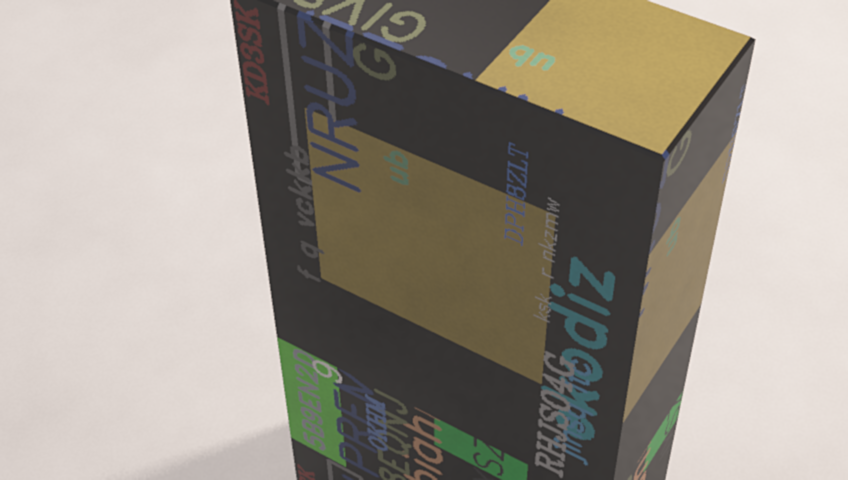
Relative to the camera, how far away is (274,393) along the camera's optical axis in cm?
40.5

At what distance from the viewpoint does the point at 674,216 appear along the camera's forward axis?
9.76 inches

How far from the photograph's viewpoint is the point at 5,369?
41.2cm

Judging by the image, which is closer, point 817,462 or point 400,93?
point 400,93

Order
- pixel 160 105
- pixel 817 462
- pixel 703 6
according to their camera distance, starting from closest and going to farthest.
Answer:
pixel 817 462 < pixel 160 105 < pixel 703 6

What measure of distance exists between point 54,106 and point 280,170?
23.1 cm

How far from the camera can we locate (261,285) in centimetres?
43.4

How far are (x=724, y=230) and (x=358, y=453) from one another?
16.1 cm

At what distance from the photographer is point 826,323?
16.56 inches

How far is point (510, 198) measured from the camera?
254 mm

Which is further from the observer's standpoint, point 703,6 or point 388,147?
point 703,6

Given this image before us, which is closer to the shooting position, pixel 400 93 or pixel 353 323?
pixel 400 93

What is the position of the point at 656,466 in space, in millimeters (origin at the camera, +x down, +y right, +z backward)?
(54, 56, -332)

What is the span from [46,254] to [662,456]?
0.216 metres

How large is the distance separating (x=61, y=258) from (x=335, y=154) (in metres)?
0.196

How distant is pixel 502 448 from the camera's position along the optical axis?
1.020 feet

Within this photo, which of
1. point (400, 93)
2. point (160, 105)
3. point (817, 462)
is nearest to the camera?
point (400, 93)

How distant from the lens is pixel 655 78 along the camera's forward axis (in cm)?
24.0

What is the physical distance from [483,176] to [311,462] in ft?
0.461

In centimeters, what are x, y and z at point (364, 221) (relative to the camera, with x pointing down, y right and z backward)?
(-0.4, -1.2, -28.4)

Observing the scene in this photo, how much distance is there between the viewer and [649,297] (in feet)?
0.840

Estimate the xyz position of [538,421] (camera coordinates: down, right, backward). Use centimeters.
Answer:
(3.9, 2.5, -29.6)

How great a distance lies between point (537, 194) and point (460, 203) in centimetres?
1.9
